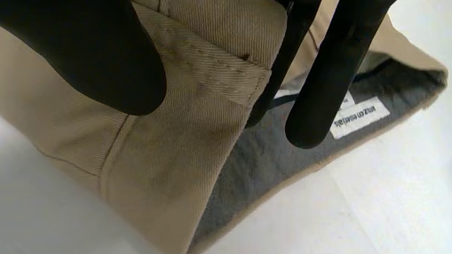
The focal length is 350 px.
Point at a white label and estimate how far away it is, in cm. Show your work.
Location: (358, 116)
Edge pixels: (352, 105), (362, 127)
Span in pixels = √((362 − 352)² + (127 − 105)²) = 24 px
True span ≈ 1.7 cm
Depth = focal length × true span ÷ span in pixels = 350 × 1.7 ÷ 24 = 24.8 cm
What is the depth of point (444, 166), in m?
0.283
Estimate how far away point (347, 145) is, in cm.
23.1
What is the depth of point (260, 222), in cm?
17.4
